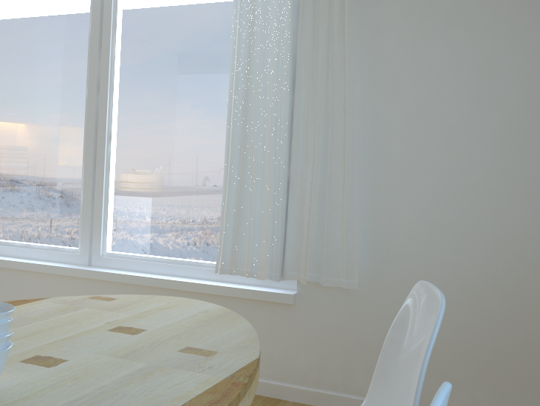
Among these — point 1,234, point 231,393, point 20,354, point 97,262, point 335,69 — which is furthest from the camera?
point 1,234

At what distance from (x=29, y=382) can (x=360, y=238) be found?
2140 mm

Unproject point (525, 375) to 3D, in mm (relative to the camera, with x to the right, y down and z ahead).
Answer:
(1131, 755, 3024)

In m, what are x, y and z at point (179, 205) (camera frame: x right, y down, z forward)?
(-0.53, 0.01, 3.79)

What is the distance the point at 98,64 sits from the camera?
3.96 meters

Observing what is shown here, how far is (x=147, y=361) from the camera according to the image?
1.55 m

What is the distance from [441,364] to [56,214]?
2456 millimetres

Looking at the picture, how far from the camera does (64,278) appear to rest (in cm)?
401

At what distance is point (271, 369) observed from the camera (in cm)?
350

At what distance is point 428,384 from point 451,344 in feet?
0.74

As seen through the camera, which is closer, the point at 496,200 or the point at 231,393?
the point at 231,393

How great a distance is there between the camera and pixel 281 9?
3.32 metres

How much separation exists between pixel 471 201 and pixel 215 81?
1541mm

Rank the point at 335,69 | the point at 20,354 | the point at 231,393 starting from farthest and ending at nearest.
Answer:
the point at 335,69, the point at 20,354, the point at 231,393

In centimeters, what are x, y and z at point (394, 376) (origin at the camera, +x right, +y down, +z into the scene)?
(33, 46, 182)

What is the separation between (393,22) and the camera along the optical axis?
3.18 metres

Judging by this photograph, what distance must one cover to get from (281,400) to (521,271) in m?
1.36

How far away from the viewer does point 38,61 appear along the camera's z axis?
417 cm

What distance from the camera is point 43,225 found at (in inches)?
165

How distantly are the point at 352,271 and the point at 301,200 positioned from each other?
427 mm

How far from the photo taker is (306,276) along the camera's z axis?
3.26 m

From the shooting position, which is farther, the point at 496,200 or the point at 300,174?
the point at 300,174

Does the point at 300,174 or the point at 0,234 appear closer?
the point at 300,174
